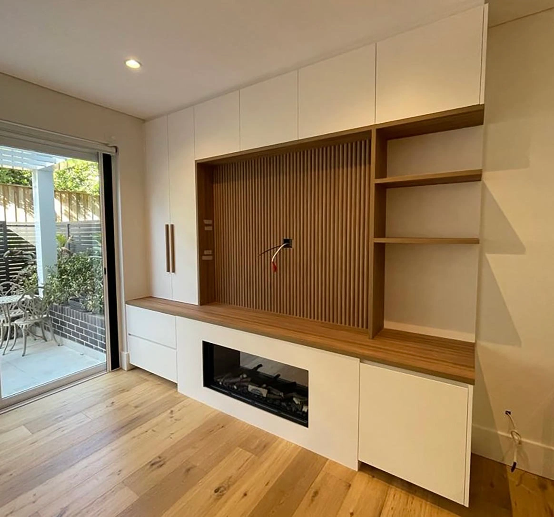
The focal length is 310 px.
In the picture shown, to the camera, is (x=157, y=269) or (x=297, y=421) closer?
(x=297, y=421)

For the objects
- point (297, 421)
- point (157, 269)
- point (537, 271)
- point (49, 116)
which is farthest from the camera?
point (157, 269)

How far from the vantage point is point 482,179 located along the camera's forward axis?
6.14 ft

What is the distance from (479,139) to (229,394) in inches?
97.5

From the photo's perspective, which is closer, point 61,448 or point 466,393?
point 466,393

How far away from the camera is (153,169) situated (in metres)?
3.17

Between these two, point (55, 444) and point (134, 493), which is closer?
point (134, 493)

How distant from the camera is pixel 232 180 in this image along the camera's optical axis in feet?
9.22

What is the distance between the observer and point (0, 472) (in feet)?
6.09

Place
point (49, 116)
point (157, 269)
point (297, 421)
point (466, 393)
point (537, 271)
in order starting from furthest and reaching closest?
point (157, 269)
point (49, 116)
point (297, 421)
point (537, 271)
point (466, 393)

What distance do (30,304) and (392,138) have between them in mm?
3228

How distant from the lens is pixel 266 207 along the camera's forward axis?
2.62 metres

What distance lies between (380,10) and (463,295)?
167 centimetres

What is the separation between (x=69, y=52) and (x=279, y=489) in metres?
2.96

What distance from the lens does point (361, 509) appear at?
1.61m

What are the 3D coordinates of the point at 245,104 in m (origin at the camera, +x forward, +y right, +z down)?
(2.44, -0.25, -1.21)

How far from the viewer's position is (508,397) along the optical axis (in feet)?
6.25

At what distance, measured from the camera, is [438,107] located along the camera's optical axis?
168 centimetres

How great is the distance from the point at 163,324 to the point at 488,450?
261cm

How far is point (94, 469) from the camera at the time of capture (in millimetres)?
1888

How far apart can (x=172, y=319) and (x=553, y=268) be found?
2724mm

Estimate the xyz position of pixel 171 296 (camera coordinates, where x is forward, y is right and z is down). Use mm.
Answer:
(3141, -1066, 383)

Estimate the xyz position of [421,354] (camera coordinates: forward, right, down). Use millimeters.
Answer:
(1737, 811, 536)
